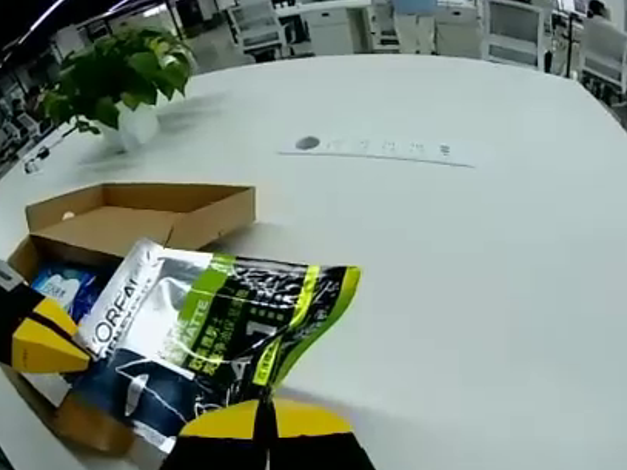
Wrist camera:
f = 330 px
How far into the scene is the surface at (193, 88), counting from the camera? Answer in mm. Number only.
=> 949
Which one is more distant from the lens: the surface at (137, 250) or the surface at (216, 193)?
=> surface at (216, 193)
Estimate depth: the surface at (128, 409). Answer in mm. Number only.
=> 129
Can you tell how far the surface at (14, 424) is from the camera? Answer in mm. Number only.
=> 208
